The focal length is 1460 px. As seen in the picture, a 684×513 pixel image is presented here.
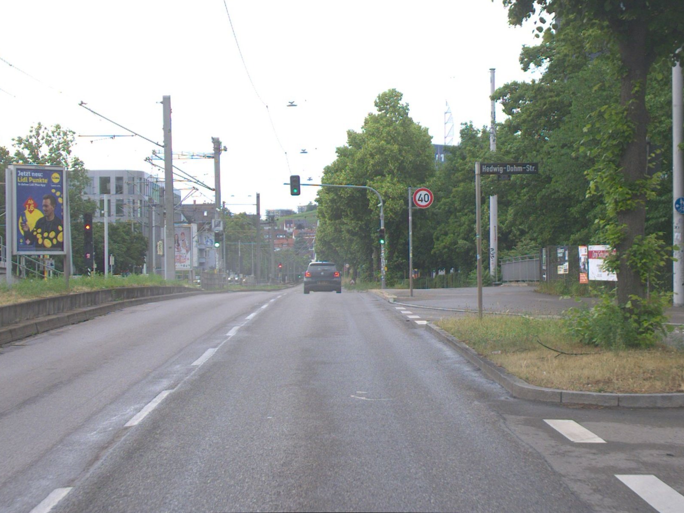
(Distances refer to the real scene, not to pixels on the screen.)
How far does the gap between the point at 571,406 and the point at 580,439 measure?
7.43ft

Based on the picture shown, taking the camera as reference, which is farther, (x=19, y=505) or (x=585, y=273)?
(x=585, y=273)

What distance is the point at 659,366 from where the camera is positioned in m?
14.5

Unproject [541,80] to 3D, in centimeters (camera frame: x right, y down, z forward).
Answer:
(682, -599, 5018)

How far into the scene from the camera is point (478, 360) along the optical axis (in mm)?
18239

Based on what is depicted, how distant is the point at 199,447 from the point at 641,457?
3106 mm

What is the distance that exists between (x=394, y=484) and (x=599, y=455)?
1.99 meters

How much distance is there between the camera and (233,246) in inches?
3045

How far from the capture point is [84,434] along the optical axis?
1144 cm

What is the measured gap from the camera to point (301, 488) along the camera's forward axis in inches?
344

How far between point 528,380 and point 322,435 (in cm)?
383

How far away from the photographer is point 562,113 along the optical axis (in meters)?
47.5

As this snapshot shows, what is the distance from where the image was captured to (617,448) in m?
10.4

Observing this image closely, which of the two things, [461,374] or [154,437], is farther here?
[461,374]

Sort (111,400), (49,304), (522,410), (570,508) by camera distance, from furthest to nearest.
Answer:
(49,304), (111,400), (522,410), (570,508)

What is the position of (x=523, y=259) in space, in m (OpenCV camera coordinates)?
(8.66, 0.16, 70.19)

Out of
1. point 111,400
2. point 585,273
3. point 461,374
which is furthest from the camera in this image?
point 585,273

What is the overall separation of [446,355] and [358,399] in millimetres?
5586

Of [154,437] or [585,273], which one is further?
[585,273]

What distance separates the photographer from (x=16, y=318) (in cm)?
2381

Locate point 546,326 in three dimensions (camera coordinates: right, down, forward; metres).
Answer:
(2.98, 1.02, 21.42)

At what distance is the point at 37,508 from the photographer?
322 inches

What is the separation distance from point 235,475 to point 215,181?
226 feet
